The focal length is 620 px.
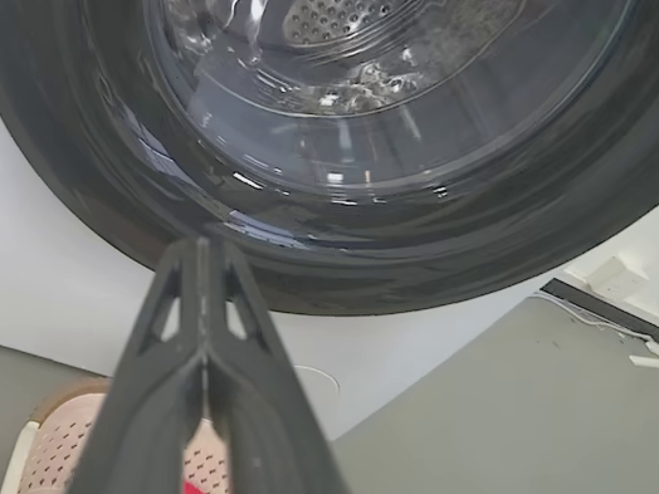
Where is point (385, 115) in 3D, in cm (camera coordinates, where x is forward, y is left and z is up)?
(45.8, -3.9, 9.7)

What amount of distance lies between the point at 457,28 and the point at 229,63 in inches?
6.28

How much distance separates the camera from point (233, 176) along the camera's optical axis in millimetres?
431

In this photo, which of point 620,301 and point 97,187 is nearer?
point 97,187

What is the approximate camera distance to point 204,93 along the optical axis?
0.398m

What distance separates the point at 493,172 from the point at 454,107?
0.183ft

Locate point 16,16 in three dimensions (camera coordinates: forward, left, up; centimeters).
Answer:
(30.1, 17.1, 12.6)

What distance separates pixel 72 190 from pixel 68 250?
0.327ft

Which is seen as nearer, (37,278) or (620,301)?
(37,278)

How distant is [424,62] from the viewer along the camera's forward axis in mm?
443

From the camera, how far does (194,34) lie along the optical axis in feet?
1.222

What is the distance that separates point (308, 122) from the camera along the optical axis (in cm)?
44.5

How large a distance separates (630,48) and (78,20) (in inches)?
13.45

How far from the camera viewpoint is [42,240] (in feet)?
1.495

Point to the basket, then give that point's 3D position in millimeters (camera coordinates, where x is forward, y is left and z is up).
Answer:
(55, 450), at (422, 193, -146)

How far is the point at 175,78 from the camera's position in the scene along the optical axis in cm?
38.1

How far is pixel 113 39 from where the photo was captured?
1.112ft
